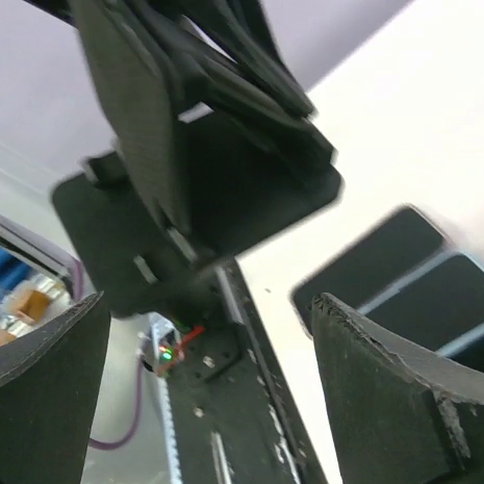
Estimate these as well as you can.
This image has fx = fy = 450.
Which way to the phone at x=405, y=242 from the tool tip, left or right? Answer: Right, I think.
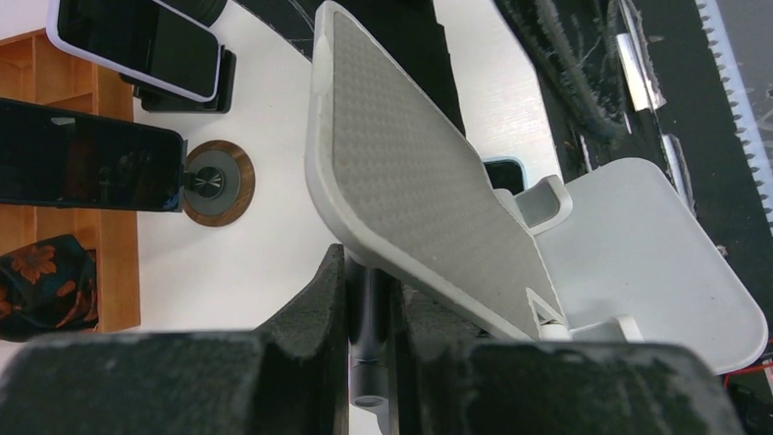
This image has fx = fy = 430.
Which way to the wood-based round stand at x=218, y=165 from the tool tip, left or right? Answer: Left, I think.
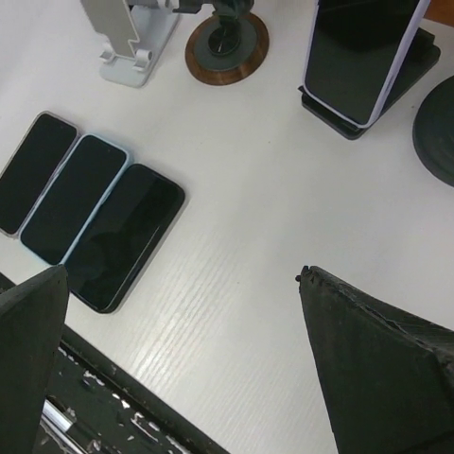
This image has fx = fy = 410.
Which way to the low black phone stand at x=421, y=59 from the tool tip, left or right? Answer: Right, I think.
